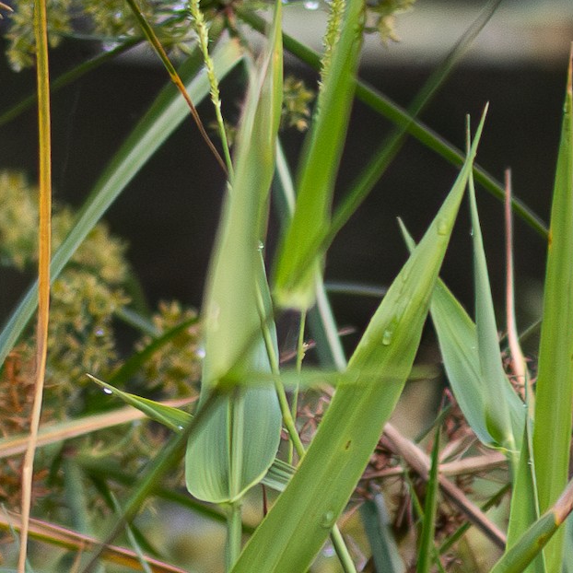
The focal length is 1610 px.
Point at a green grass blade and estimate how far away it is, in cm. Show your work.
Location: (242, 307)
Endpoints: (225, 501), (278, 2)
Size in pixels = sqrt((278 - 225)^2 + (501 - 2)^2) = 502 px
Actual size: about 21.8 cm
Depth = focal length * actual size / size in pixels = 1610 * 21.8 / 502 = 69.9 cm
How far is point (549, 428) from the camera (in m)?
0.785
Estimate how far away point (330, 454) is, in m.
0.734
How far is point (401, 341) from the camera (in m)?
0.743
